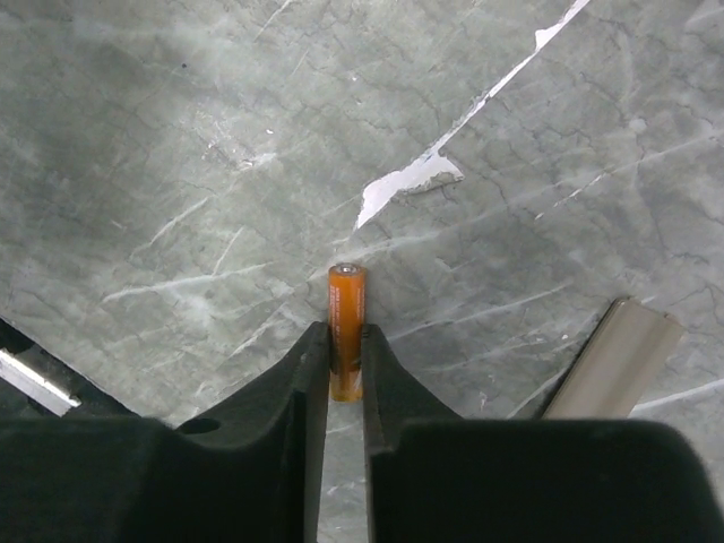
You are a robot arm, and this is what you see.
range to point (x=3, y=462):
3 centimeters.
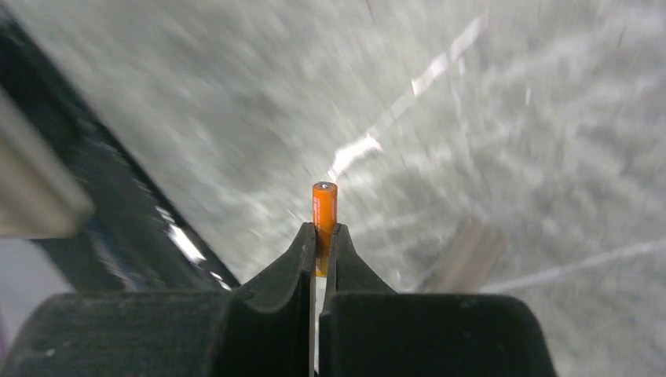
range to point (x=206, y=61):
22 centimeters.
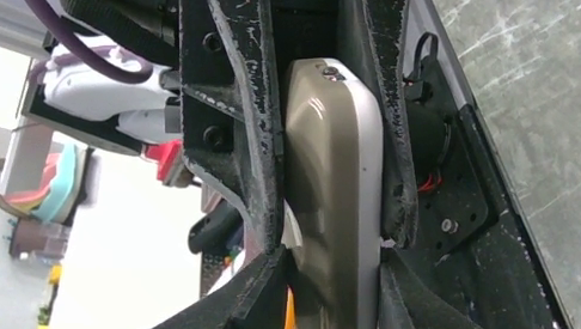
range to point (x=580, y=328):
28 centimeters.
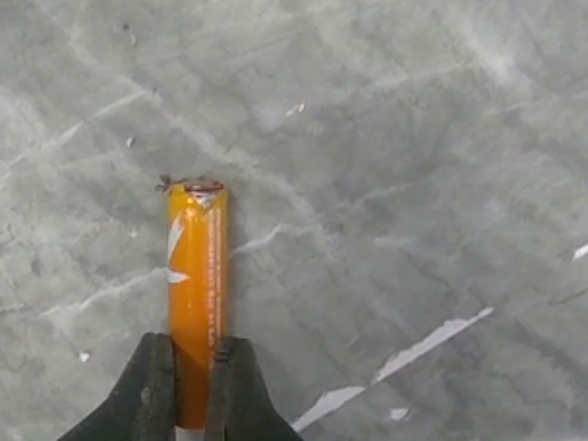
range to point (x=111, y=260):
15 centimeters.
